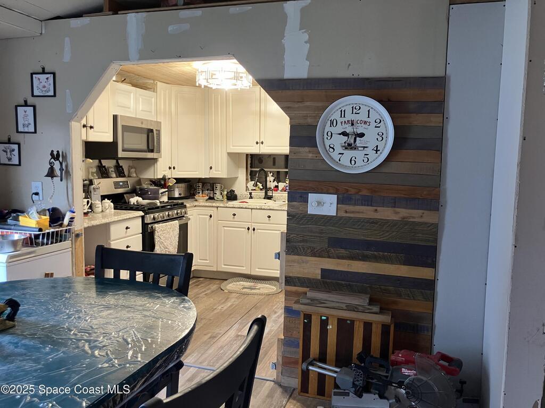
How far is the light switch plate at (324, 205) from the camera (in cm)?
257.0
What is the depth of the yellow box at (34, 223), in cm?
313.7
